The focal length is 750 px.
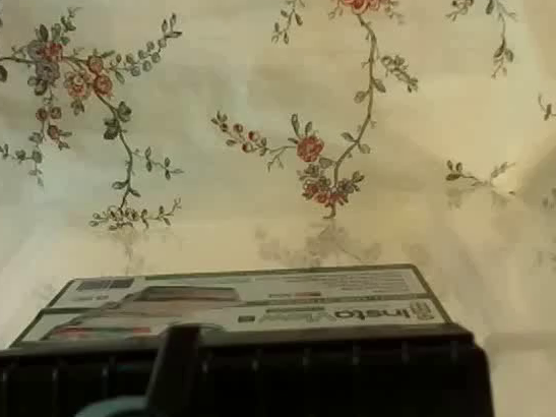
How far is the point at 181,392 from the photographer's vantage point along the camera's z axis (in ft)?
0.408

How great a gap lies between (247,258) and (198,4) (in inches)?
5.77

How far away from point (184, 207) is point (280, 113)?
0.260 feet

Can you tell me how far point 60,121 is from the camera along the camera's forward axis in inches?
16.88

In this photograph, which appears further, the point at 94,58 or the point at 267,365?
the point at 94,58

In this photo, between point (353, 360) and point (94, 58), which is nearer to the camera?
point (353, 360)

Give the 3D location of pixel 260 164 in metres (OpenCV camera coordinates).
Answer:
(-0.010, -0.025, 0.432)

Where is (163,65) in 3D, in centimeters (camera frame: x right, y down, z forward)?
(-6.4, -7.9, 41.9)

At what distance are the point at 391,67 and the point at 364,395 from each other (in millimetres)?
259

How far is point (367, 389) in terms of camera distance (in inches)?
7.55

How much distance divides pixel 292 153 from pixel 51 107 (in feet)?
0.457

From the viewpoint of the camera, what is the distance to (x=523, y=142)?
1.390ft

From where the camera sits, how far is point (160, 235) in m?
0.445

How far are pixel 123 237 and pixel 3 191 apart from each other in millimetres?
75

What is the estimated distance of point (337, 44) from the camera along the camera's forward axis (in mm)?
413

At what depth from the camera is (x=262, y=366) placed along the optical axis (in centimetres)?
19.2

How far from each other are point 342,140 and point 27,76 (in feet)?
0.591

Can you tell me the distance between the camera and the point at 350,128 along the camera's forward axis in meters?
0.425

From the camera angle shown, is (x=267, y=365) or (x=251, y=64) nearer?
(x=267, y=365)

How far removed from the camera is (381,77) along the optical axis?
0.417 m

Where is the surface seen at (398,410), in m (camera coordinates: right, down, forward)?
(0.031, 0.052, 0.191)
